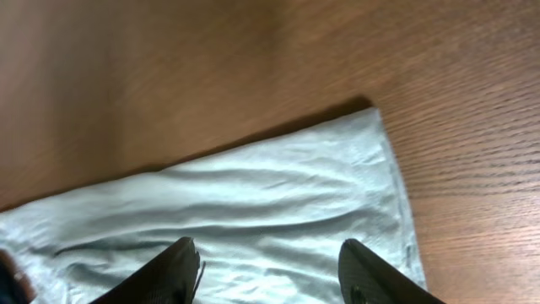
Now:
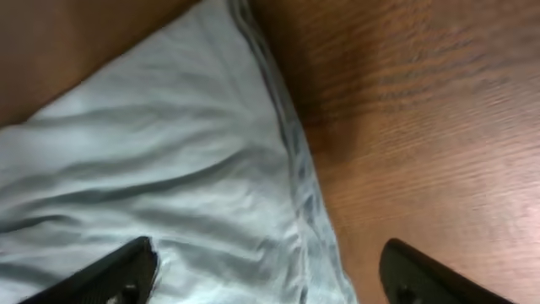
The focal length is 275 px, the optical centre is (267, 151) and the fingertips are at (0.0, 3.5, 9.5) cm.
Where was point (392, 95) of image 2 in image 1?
[479, 186]
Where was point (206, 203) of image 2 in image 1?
[324, 245]
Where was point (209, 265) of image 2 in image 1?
[319, 291]
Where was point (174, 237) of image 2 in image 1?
[293, 268]
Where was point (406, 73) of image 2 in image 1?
[492, 173]
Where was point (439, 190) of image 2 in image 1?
[511, 249]
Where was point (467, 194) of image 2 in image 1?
[535, 255]
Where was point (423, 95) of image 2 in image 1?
[503, 188]
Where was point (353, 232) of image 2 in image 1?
[438, 273]
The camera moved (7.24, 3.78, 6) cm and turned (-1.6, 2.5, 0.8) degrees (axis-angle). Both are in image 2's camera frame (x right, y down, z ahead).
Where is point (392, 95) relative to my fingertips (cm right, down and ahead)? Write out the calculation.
Match in image 1: (479, 186)
Lens distortion: small
With the camera's turn undone = (479, 186) rotated by (1.6, -2.5, -0.8) degrees = (460, 174)
Disparity in y = 174 - 95 = 79 px
Pixels from centre = 174 - 151 = 23 px
Depth = (focal length * move down - pixels from centre * move ahead) / disparity = (275 * 3.78 - 23 * 6) / 79 = (1039.5 - 138) / 79 = 901.5 / 79 = 11.4 cm
Right of the camera = (x - centre x) * depth / focal length = (392 - 267) * 11.4 / 275 = 5.2 cm
Down from the camera = (y - centre y) * depth / focal length = (95 - 151) * 11.4 / 275 = -2.3 cm
Offset = (right, down, depth) - fingertips = (5.2, -2.3, 11.4) - (0.0, 3.5, 9.5) = (5.2, -5.8, 1.9) cm
Between the fingers? no
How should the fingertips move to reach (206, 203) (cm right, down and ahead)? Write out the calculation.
Match in image 1: (324, 245)
Lens distortion: small
With the camera's turn undone = (324, 245) rotated by (1.6, -2.5, -0.8) degrees = (312, 235)
Disparity in x = 312 - 206 = 106 px
Pixels from centre = 312 - 267 = 45 px
Depth = (focal length * move right - pixels from centre * move ahead) / disparity = (275 * 7.24 - 45 * 6) / 106 = (1991 - 270) / 106 = 1721 / 106 = 16.2 cm
Right of the camera = (x - centre x) * depth / focal length = (206 - 267) * 16.2 / 275 = -3.6 cm
Down from the camera = (y - centre y) * depth / focal length = (203 - 151) * 16.2 / 275 = 3.1 cm
Offset = (right, down, depth) - fingertips = (-3.6, 3.1, 16.2) - (0.0, 3.5, 9.5) = (-3.6, -0.4, 6.7) cm
Between the fingers? no
